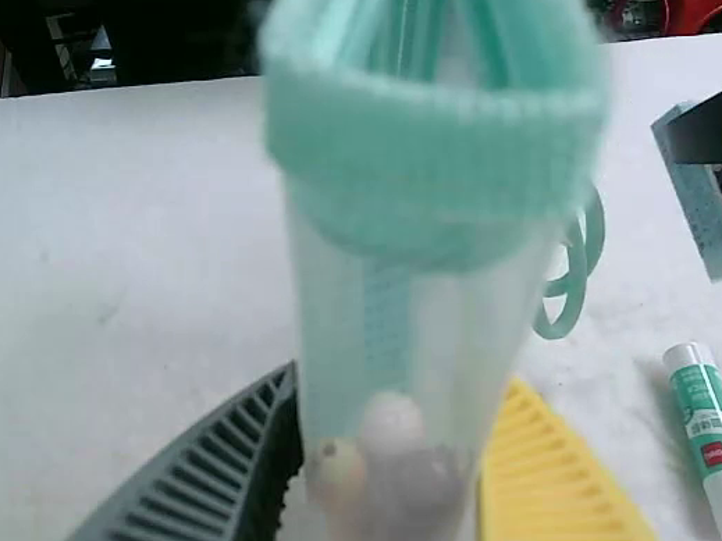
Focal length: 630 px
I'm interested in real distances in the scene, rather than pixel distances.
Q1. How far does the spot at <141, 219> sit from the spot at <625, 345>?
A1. Measured in 3D, the distance from the spot at <625, 345> to the spot at <141, 219> is 10.1 in.

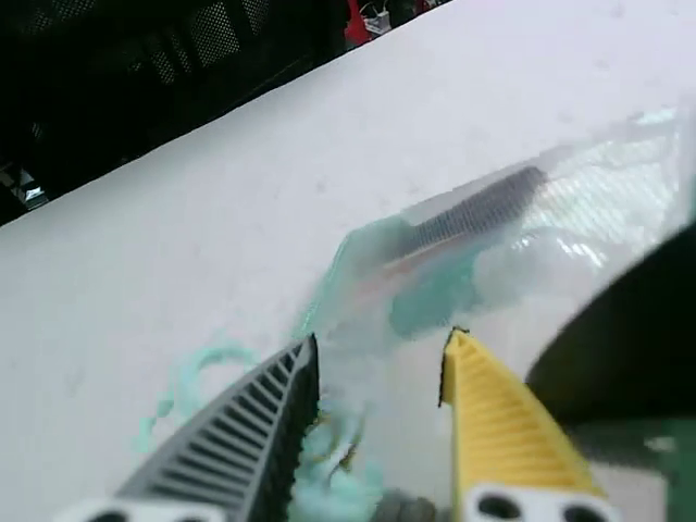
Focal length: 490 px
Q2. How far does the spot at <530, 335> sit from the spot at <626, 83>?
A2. Measured in 3D, the distance from the spot at <626, 83> to the spot at <530, 335> is 9.4 in.

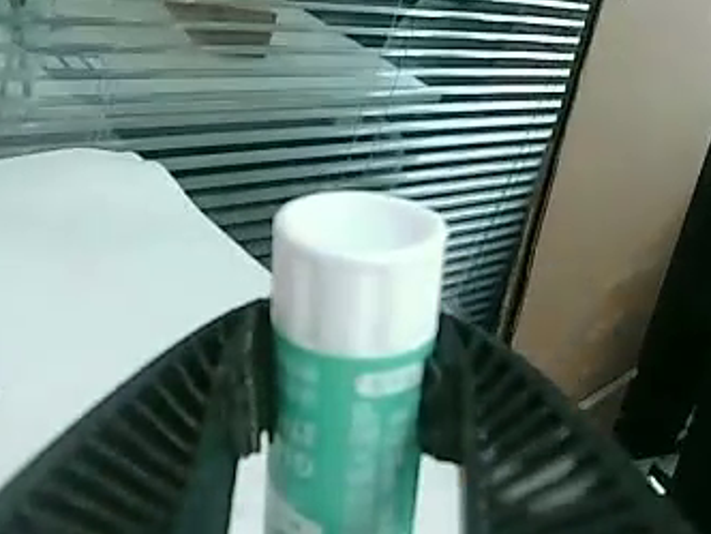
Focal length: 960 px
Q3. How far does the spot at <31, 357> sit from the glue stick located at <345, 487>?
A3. Measured in 3D, the distance from the glue stick located at <345, 487> to the spot at <31, 357> is 17.9 in.

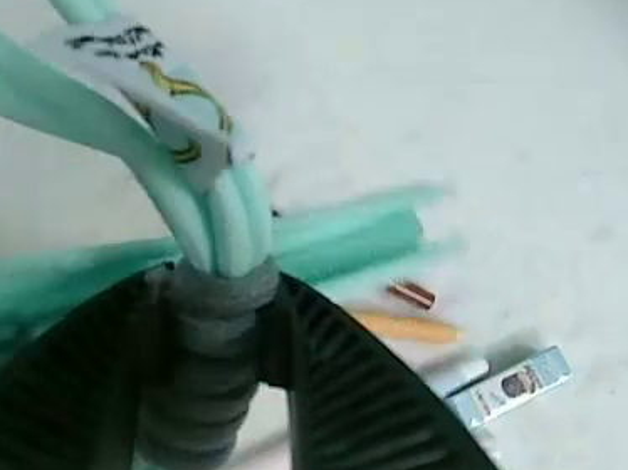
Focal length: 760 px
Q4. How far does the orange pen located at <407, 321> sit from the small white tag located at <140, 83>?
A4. Measured in 3D, the distance from the small white tag located at <140, 83> to the orange pen located at <407, 321> is 10.6 in.

